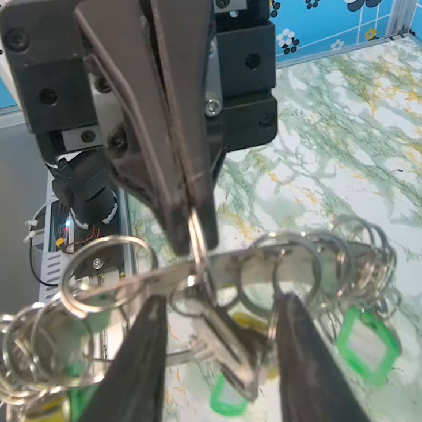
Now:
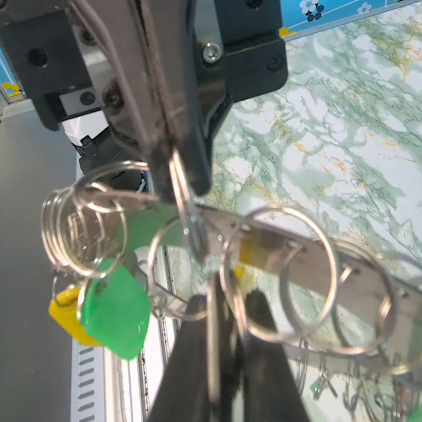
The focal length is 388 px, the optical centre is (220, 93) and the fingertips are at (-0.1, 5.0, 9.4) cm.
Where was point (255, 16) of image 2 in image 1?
[253, 75]
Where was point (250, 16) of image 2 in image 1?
[248, 75]
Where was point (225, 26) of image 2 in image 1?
[226, 83]
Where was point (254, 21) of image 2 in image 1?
[252, 80]
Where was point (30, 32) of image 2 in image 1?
[45, 74]
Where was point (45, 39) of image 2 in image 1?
[58, 81]
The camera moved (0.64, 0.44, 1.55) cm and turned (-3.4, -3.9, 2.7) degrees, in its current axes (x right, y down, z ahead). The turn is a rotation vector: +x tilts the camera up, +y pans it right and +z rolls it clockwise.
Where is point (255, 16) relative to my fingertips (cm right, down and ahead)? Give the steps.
Match in image 1: (253, 75)
Lens distortion: small, but non-square pixels can throw off triangulation
Depth by eye ≈ 14.9 cm
Right of the camera ≈ 1.3 cm
Down from the camera ≈ -2.8 cm
From the fingertips = (right, down, depth) - fingertips = (1.3, -2.8, 14.9) - (-0.1, 5.0, 9.4) = (1.4, -7.8, 5.5) cm
Would closing now pinch that exact spot? no
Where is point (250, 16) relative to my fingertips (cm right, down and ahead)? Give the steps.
Match in image 1: (248, 75)
Lens distortion: small, but non-square pixels can throw off triangulation
Depth by eye ≈ 14.8 cm
Right of the camera = (x - centre x) * depth / focal length = (250 - 220) * 14.8 / 388 = 1.1 cm
Down from the camera = (y - centre y) * depth / focal length = (16 - 93) * 14.8 / 388 = -2.9 cm
From the fingertips = (right, down, depth) - fingertips = (1.1, -2.9, 14.8) - (-0.1, 5.0, 9.4) = (1.2, -7.9, 5.4) cm
Would closing now pinch that exact spot? no
